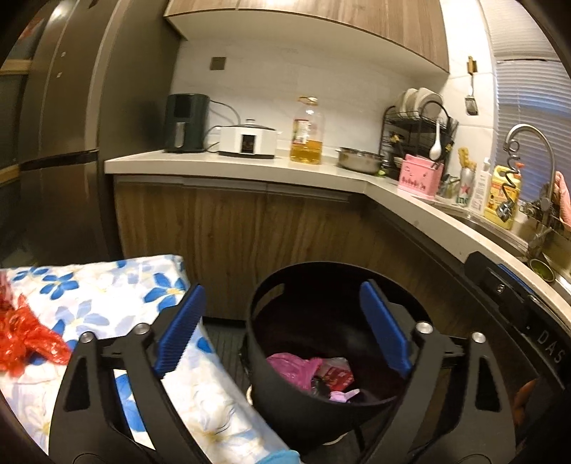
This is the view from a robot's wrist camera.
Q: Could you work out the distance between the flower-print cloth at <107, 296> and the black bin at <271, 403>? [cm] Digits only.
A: 29.9
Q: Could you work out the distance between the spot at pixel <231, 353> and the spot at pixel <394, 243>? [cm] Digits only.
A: 76.9
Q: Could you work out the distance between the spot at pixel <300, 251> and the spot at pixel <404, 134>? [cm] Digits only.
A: 107.2
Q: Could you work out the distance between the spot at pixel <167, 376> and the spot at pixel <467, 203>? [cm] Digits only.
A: 111.1
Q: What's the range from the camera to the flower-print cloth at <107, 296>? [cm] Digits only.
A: 25.8
